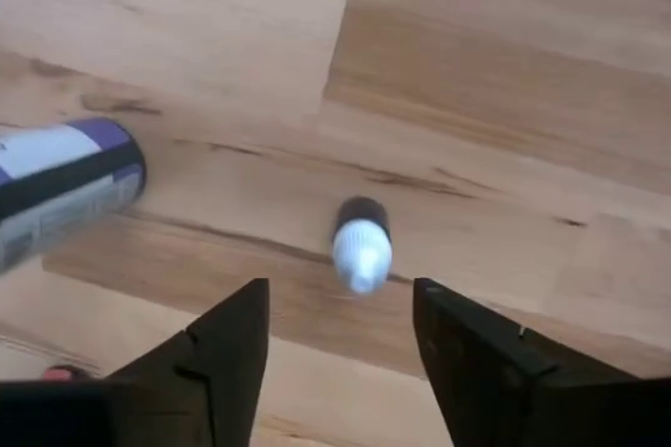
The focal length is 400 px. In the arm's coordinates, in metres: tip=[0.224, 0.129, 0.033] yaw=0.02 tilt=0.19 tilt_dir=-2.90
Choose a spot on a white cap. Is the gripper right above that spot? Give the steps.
White cap: at (363, 246)
Going straight down, the gripper lands at: (349, 277)
Error right in the image ≈ 0.003 m
Error up in the image ≈ 0.008 m
Image right, in the arm's axes = (cos(yaw), sin(yaw)) = (cos(0.02), sin(0.02)) = (1.000, 0.020)
Image up, in the arm's axes = (-sin(yaw), cos(yaw)) = (-0.020, 1.000)
Move = error right · image right + error up · image up = 0.003 · (1.000, 0.020) + 0.008 · (-0.020, 1.000) = (0.003, 0.008) m
Target = tip + move = (0.224, 0.129) + (0.003, 0.008) = (0.227, 0.137) m
Length of the move = √(0.003² + 0.008²) = 0.009 m
Lined up (within 0.02 m)? 0.009 < 0.02, so yes
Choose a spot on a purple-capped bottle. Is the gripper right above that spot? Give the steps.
Purple-capped bottle: at (4, 193)
Going straight down, the gripper lands at: (349, 277)
Error right in the image ≈ -0.078 m
Error up in the image ≈ 0.031 m
Image right, in the arm's axes = (cos(yaw), sin(yaw)) = (cos(0.02), sin(0.02)) = (1.000, 0.020)
Image up, in the arm's axes = (-sin(yaw), cos(yaw)) = (-0.020, 1.000)
Move = error right · image right + error up · image up = -0.078 · (1.000, 0.020) + 0.031 · (-0.020, 1.000) = (-0.079, 0.029) m
Target = tip + move = (0.224, 0.129) + (-0.079, 0.029) = (0.145, 0.158) m
Length of the move = √((-0.079)² + 0.029²) = 0.084 m
Lined up (within 0.02 m)? 0.084 ≥ 0.02, so no
